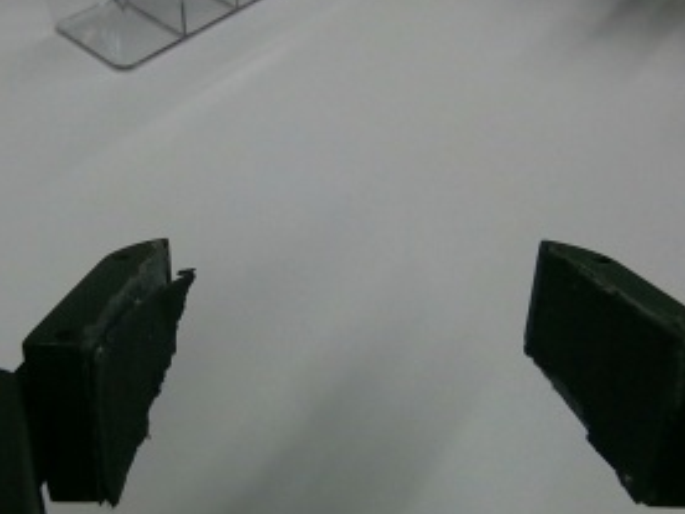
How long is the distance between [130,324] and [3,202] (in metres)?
0.175

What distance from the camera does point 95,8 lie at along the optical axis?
246 millimetres

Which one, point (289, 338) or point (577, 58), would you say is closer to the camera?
point (289, 338)

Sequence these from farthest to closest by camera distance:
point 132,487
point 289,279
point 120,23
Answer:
point 120,23, point 289,279, point 132,487

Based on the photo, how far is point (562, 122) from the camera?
292 millimetres

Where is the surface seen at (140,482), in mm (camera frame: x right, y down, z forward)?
(-62, 69, 161)

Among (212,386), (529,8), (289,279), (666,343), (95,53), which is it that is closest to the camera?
(666,343)

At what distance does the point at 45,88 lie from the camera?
25.0 centimetres

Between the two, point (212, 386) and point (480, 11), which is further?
point (480, 11)

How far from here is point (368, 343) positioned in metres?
0.201

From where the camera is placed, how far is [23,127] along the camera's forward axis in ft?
0.766

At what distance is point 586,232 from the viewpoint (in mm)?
250

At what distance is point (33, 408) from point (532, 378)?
177mm

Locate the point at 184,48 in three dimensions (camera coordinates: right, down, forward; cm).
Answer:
(-8.5, -11.3, 28.2)

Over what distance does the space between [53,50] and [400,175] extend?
0.190 meters

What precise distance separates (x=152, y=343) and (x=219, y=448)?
0.323 ft

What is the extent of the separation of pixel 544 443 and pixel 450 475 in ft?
0.121

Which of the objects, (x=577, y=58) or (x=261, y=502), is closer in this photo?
(x=261, y=502)

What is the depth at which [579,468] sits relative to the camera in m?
0.188

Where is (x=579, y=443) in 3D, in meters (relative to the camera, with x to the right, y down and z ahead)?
(0.081, 0.064, 0.192)

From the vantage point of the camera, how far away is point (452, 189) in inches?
9.93

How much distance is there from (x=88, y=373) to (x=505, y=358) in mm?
170

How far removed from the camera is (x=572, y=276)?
0.090 metres
